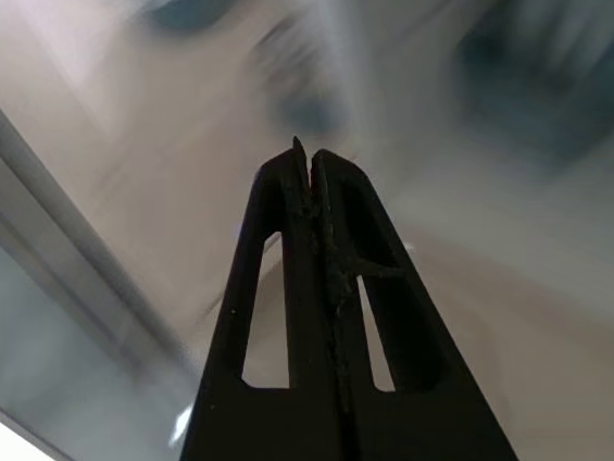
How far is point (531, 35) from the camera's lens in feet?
1.456

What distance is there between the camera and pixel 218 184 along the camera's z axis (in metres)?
0.624

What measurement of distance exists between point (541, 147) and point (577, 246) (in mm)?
75

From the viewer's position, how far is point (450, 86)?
1.556 ft

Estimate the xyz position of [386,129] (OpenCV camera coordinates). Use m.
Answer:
(0.050, -0.065, 0.456)

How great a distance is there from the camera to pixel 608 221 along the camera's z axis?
1.432 feet

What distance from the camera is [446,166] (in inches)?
19.37

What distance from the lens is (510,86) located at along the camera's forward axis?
1.500ft

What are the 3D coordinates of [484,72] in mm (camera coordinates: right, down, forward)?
(114, -103, 465)

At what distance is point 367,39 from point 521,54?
109 mm

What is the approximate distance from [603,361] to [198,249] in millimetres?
316

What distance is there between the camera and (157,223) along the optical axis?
0.616 metres

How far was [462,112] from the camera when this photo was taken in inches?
19.24

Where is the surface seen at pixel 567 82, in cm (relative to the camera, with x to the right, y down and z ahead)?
(15.6, -9.0, 43.6)

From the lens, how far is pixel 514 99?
18.09 inches

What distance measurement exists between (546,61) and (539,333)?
167 mm

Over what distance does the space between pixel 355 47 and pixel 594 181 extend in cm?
17.5
